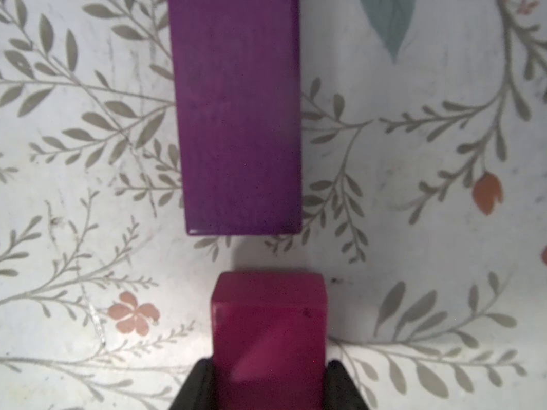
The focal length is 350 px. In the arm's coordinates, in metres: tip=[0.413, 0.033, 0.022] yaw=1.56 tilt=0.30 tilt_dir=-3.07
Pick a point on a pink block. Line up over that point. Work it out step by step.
Pink block: pixel (267, 334)
Where the gripper would land: (275, 380)
Gap right in the picture ≈ -0.002 m
Gap up in the picture ≈ 0.017 m
Picture right, in the arm's axes = (cos(yaw), sin(yaw)) = (cos(1.56), sin(1.56)) = (0.011, 1.000)
Picture up, in the arm's axes = (-sin(yaw), cos(yaw)) = (-1.000, 0.011)
Move = gap right × picture right + gap up × picture up = -0.002 × (0.011, 1.000) + 0.017 × (-1.000, 0.011) = (-0.017, -0.002) m
New position = tip + move = (0.413, 0.033) + (-0.017, -0.002) = (0.396, 0.031) m
Distance to move = √((-0.017)² + (-0.002)²) = 0.017 m
Lined up before the move (within 0.02 m)? 0.017 < 0.02, so yes
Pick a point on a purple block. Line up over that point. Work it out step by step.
Purple block: pixel (239, 94)
Where the gripper would land: (275, 380)
Gap right in the picture ≈ -0.009 m
Gap up in the picture ≈ 0.071 m
Picture right, in the arm's axes = (cos(yaw), sin(yaw)) = (cos(1.56), sin(1.56)) = (0.011, 1.000)
Picture up, in the arm's axes = (-sin(yaw), cos(yaw)) = (-1.000, 0.011)
Move = gap right × picture right + gap up × picture up = -0.009 × (0.011, 1.000) + 0.071 × (-1.000, 0.011) = (-0.071, -0.008) m
New position = tip + move = (0.413, 0.033) + (-0.071, -0.008) = (0.342, 0.025) m
Distance to move = √((-0.071)² + (-0.008)²) = 0.071 m
Lined up before the move (within 0.02 m)? 0.071 ≥ 0.02, so no
